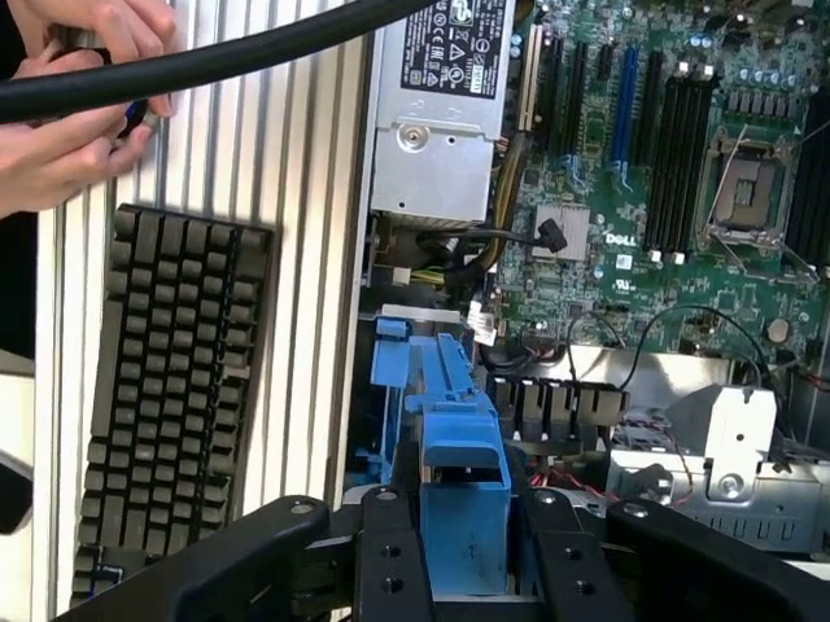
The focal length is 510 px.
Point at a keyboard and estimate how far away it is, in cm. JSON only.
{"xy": [179, 357], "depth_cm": 41.4}
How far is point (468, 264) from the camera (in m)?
0.363
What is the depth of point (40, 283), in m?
0.438
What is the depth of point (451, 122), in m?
0.270
